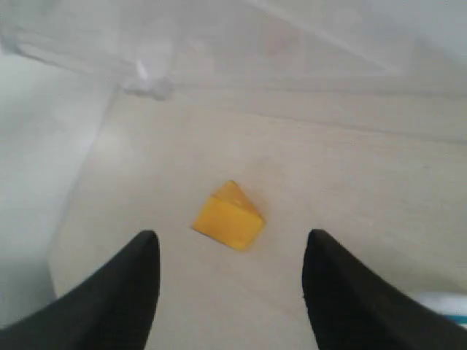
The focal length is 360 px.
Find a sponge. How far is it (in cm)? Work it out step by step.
Location: (228, 217)
Endpoints: (206, 200), (258, 236)
Span in pixels = √((258 − 206)² + (236 − 200)²) = 63 px
True span ≈ 5.2 cm
Depth = focal length × true span ÷ span in pixels = 360 × 5.2 ÷ 63 = 29.7 cm
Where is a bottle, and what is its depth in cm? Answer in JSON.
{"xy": [446, 302], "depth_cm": 16.9}
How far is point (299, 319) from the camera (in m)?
0.231
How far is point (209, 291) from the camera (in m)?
0.315
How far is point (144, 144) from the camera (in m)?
0.595
